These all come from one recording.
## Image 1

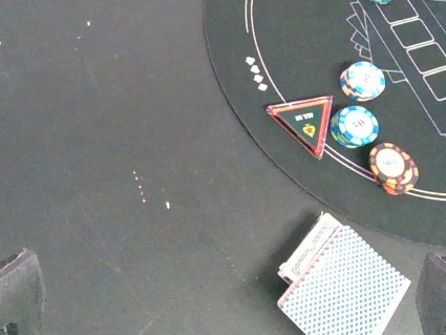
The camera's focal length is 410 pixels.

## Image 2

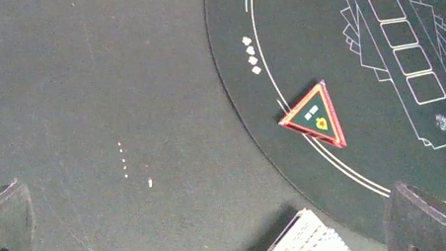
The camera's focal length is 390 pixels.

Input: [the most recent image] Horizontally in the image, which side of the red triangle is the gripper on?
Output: Left
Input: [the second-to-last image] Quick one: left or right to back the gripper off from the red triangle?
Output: Left
